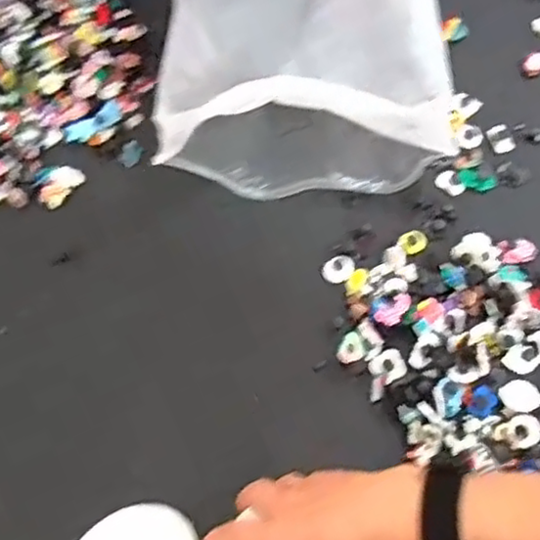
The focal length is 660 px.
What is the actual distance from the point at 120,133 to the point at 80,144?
0.041 metres

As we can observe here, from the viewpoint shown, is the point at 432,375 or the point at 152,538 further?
the point at 432,375

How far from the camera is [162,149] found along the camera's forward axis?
2.044 feet

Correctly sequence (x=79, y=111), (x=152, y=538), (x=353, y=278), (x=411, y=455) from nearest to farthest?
(x=152, y=538) < (x=411, y=455) < (x=353, y=278) < (x=79, y=111)

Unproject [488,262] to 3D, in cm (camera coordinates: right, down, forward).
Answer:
(19.9, -0.7, 58.4)

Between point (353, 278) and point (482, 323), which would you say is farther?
point (353, 278)

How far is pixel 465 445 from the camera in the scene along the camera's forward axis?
52.1cm

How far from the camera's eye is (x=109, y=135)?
698 millimetres

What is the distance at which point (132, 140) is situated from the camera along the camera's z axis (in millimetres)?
699

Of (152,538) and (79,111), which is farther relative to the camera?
(79,111)

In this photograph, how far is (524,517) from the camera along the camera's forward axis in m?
0.318

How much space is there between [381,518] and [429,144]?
0.352m

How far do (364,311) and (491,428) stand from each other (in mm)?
146

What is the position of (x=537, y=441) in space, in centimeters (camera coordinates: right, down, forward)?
(21.5, 13.8, 51.3)

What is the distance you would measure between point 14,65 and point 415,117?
427 mm

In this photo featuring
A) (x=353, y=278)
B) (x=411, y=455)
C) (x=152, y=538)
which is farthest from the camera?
(x=353, y=278)

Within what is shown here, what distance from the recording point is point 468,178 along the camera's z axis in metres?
0.634

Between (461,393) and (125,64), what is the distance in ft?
1.579

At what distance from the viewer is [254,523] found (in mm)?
439

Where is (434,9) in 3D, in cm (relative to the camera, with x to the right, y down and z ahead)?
(16.7, -26.4, 65.3)

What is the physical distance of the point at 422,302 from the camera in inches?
22.43

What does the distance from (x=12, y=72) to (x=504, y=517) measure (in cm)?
64.5

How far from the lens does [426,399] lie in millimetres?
539
